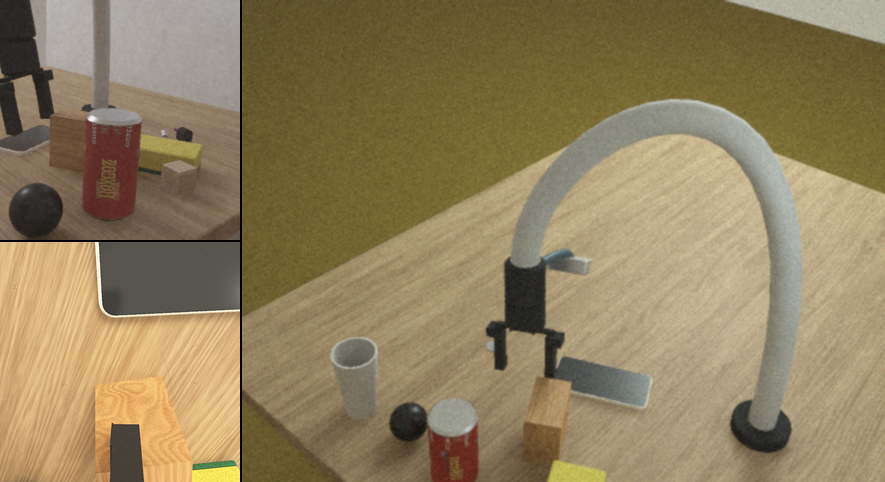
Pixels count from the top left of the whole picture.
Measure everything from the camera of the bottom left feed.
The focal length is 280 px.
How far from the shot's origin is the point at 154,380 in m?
0.217

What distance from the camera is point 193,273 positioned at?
0.175 metres

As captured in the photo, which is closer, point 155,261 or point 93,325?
point 155,261

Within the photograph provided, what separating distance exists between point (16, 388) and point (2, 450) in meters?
0.070

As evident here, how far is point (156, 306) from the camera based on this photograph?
0.184 metres

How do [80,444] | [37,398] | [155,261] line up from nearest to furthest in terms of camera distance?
[155,261]
[37,398]
[80,444]

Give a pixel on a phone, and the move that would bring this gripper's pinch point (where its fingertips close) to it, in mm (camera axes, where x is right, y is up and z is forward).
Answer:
(186, 277), offset (77, 92, 24)

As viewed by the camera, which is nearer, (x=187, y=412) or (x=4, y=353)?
(x=4, y=353)

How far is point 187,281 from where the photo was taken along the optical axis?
0.177 metres

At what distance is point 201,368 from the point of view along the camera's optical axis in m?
0.221

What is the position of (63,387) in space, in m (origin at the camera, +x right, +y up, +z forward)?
(-0.044, -0.020, 0.220)

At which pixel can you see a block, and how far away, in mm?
(154,429), 173 mm

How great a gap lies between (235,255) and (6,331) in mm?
156

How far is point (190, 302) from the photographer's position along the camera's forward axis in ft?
0.604

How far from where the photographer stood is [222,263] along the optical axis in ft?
0.567

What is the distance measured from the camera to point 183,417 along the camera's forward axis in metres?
0.245

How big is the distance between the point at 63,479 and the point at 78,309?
174 millimetres

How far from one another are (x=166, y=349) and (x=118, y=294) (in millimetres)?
58

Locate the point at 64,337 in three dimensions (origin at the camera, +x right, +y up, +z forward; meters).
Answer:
(-0.039, 0.017, 0.199)
